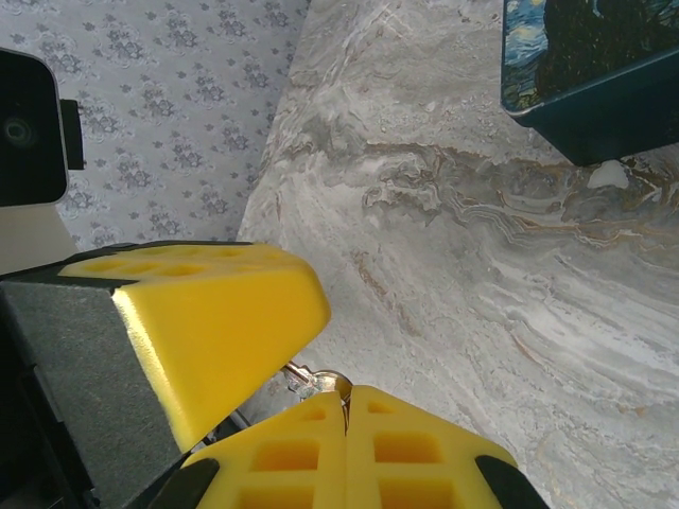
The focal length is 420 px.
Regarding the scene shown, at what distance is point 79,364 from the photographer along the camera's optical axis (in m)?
0.091

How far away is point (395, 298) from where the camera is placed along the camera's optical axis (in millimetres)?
345

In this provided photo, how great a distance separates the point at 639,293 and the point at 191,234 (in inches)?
24.06

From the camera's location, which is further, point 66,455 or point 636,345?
point 636,345

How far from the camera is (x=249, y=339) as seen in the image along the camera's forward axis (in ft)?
0.281

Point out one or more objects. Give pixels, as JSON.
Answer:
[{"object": "small silvery metal key", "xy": [316, 376]}]

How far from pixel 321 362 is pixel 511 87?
286mm

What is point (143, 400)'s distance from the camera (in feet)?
0.279

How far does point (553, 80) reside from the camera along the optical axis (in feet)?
0.639

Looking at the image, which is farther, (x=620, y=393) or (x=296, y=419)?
(x=620, y=393)

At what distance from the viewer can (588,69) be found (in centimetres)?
18.2

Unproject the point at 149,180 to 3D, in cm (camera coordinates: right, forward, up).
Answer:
(-29.2, 62.6, 11.1)

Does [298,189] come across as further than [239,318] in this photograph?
Yes

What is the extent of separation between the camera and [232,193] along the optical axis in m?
0.703

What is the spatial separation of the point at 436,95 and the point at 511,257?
0.176 m

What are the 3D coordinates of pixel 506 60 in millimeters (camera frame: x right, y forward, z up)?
(88, 219, 103)

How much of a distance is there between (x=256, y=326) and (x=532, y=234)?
0.227 m

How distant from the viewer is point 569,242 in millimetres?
244
